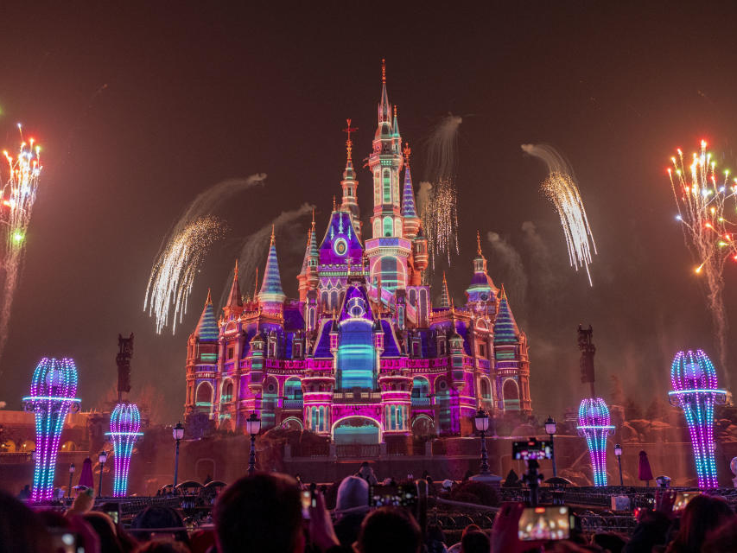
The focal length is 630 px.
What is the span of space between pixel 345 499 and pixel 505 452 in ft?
179

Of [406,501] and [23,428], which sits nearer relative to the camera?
[406,501]

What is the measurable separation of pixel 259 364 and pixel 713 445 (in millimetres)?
49450

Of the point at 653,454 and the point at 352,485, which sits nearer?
the point at 352,485

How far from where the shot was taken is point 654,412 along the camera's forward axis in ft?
252

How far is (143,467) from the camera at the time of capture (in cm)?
6122

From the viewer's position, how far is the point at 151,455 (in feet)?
202

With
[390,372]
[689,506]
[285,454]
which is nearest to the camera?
[689,506]

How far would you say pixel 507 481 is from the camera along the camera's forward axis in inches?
1411

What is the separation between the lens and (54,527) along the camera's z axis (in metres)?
3.26

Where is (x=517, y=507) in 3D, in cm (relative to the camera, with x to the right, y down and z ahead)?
(108, 168, 457)

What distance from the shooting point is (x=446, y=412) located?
7188cm

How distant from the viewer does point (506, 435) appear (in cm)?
6572

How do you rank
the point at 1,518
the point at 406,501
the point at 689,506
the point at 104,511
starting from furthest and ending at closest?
the point at 104,511 → the point at 406,501 → the point at 689,506 → the point at 1,518

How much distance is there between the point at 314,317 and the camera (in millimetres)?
79165

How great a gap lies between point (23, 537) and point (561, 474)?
59.0m

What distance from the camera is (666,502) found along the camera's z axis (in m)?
7.34

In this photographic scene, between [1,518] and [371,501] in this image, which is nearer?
[1,518]

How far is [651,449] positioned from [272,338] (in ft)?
138

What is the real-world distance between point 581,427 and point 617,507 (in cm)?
1969

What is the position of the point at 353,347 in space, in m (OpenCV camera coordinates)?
(-1.63, 7.94, 70.07)

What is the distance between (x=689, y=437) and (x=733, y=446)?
9.08m

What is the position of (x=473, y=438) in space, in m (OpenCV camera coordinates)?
(9.57, 14.87, 57.84)
